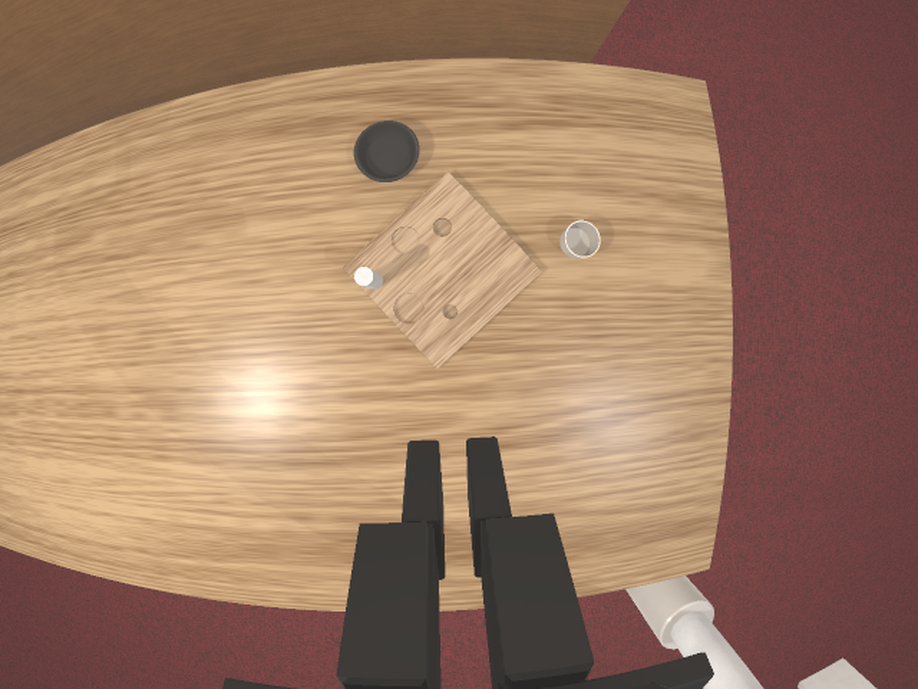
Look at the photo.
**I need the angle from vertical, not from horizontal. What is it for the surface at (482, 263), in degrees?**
90 degrees

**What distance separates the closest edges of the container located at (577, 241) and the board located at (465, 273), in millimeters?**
33 millimetres

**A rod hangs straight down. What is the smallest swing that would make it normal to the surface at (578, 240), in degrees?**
1 degree

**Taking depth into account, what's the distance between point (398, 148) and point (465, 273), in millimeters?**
152 millimetres

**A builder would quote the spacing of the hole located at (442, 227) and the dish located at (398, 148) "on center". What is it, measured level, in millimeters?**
98 millimetres

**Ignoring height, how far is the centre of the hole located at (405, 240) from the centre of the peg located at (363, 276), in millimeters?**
51 millimetres

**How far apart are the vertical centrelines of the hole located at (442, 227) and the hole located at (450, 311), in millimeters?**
86 millimetres

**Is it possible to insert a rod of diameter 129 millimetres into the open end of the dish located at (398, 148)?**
nope

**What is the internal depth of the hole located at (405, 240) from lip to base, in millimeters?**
4 millimetres

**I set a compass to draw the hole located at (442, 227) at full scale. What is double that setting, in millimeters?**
19 millimetres

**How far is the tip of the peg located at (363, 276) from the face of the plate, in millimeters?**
67 millimetres

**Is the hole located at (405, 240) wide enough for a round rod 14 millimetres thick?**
yep

